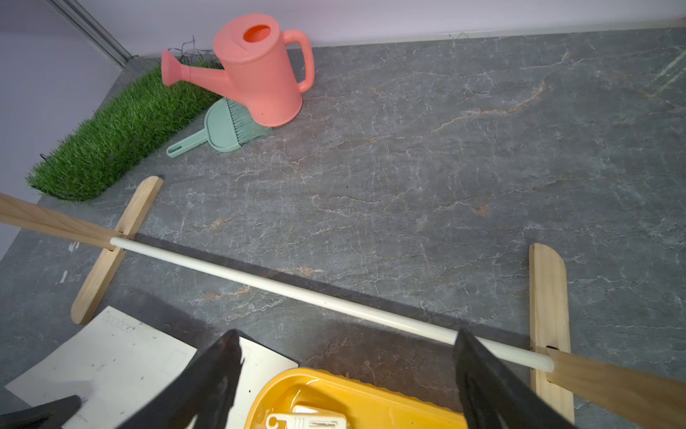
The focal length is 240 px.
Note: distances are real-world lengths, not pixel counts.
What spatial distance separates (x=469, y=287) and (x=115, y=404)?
406 mm

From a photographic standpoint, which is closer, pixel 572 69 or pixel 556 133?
pixel 556 133

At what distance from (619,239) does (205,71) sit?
1.839ft

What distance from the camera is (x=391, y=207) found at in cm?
33.1

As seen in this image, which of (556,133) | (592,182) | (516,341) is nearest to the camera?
(516,341)

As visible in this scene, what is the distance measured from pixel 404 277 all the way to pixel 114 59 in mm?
847

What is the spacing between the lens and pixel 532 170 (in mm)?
314

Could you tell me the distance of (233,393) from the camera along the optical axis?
0.095 m

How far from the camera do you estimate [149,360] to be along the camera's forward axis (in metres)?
0.290

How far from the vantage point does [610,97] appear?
33.2cm

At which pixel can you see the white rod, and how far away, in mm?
[297,293], 288 mm

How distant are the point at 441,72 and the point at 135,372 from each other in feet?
1.884

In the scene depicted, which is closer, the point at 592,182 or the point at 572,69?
the point at 592,182

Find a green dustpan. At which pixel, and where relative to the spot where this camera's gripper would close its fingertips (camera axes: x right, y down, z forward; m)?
(222,129), offset (-0.221, -0.183, 0.339)

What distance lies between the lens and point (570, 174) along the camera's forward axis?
0.304m

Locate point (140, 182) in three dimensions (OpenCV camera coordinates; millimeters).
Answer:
(-370, -44, 435)

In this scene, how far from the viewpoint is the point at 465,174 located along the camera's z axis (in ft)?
1.077

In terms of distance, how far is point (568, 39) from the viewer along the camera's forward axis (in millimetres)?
380

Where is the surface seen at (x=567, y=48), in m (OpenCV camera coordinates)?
(0.348, -0.233, 0.375)
